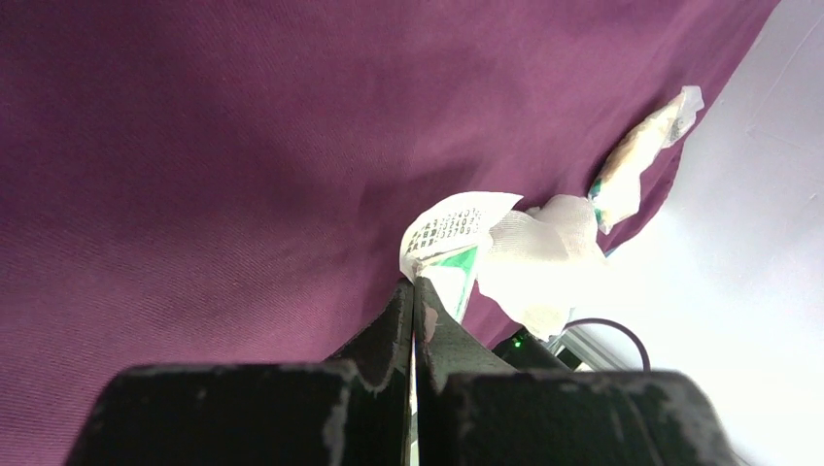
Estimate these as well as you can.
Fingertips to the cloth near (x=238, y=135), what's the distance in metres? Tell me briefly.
0.082 metres in a straight line.
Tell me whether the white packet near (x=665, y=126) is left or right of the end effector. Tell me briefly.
Right!
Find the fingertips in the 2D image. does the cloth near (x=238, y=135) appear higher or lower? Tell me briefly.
In the 2D image, the cloth near (x=238, y=135) appears higher than the fingertips.
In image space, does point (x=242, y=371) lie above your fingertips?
No.
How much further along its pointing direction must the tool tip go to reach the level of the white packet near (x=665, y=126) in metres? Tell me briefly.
About 0.154 metres along the axis.
